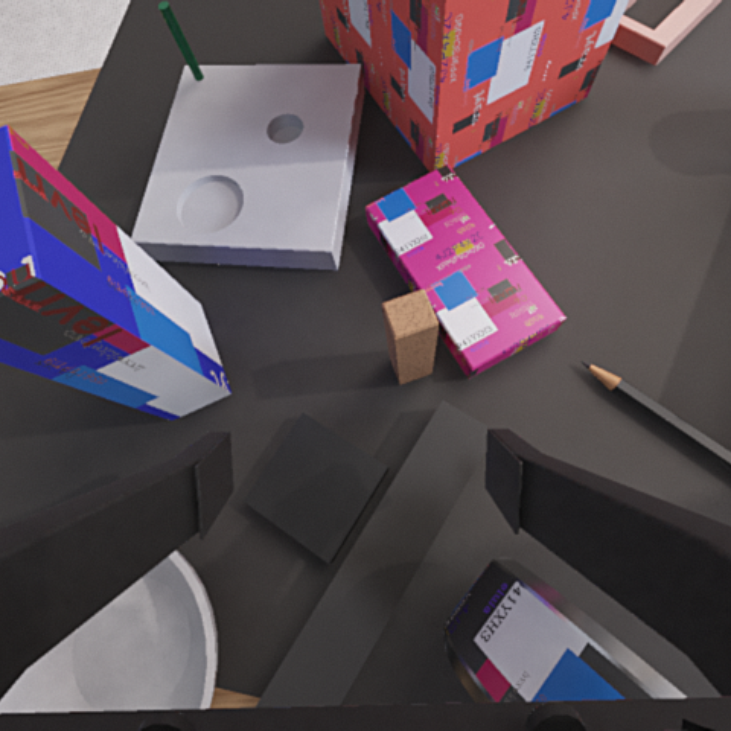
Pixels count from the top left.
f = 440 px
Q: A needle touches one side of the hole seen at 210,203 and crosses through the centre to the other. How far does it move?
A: 36 mm
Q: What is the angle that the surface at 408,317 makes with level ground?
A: 0 degrees
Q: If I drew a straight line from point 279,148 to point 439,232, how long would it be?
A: 99 mm
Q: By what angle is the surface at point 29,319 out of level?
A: 90 degrees
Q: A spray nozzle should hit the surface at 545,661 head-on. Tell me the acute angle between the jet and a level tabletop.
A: 53 degrees
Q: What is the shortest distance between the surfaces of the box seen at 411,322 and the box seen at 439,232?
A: 11 mm
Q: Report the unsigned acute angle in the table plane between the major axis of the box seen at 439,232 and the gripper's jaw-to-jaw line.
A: 63 degrees
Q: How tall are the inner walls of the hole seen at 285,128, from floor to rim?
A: 8 mm
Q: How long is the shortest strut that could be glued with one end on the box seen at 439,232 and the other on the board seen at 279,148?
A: 13 mm
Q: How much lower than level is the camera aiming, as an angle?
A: 72 degrees
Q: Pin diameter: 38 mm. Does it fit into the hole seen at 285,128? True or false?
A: False
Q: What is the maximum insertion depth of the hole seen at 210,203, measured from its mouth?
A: 5 mm
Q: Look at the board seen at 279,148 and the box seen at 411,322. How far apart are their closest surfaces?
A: 56 mm
